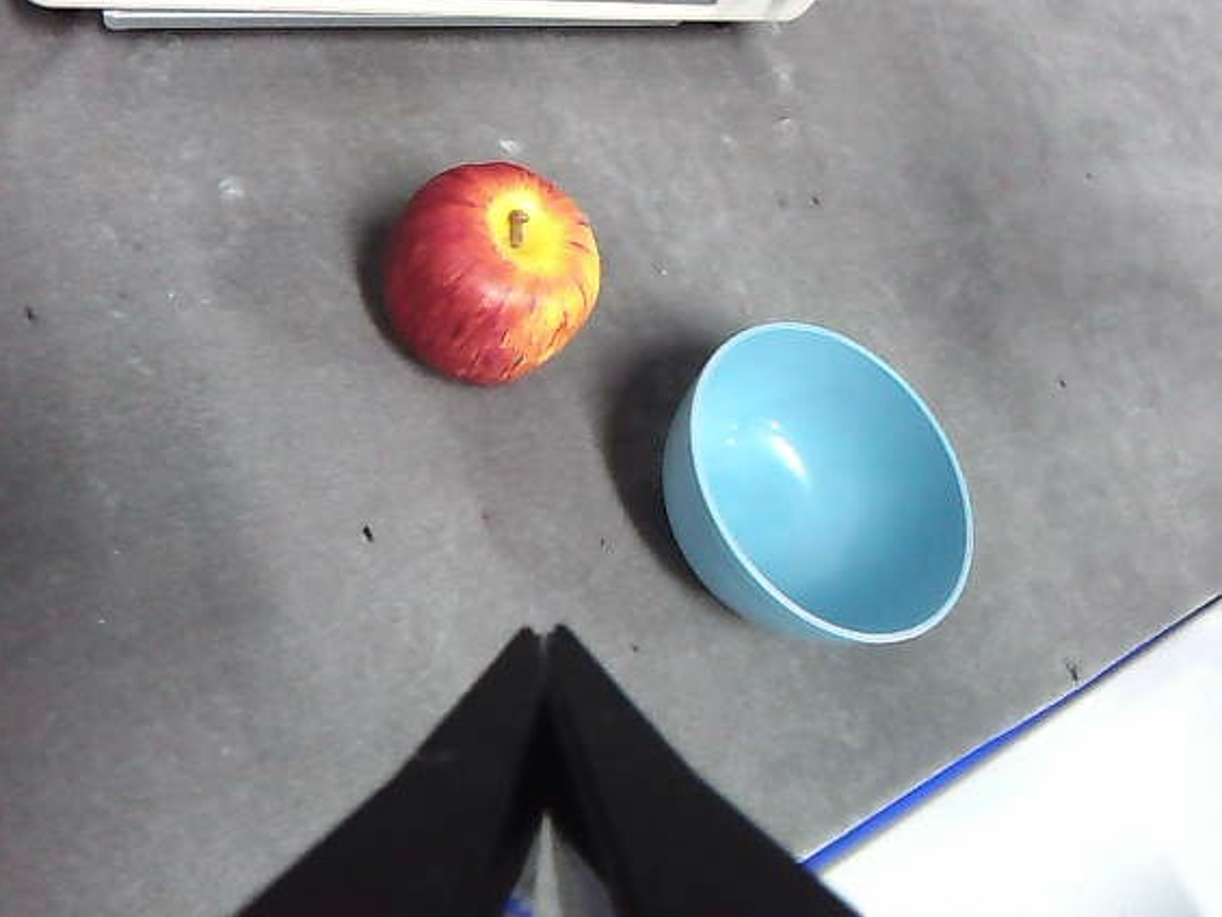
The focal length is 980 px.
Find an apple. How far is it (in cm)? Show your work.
Position in the image: (494, 269)
Opposite edges: (441, 371), (539, 176)
Apparent size = sqrt((539 - 441)**2 + (371 - 176)**2) = 218 px
Physical size ~ 7.6 cm
Distance from the camera = focal length * physical size / apparent size = 980 * 7.6 / 218 = 34.2 cm
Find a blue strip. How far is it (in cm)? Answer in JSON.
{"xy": [868, 827], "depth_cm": 36.3}
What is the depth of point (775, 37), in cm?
55.0
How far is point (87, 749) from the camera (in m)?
0.268
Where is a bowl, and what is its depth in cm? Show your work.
Position in the image: (816, 489)
Opposite edges: (665, 482), (963, 482)
Apparent size = 963 - 665 = 298 px
Physical size ~ 11.5 cm
Distance from the camera = focal length * physical size / apparent size = 980 * 11.5 / 298 = 37.8 cm
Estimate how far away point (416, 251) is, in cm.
32.5
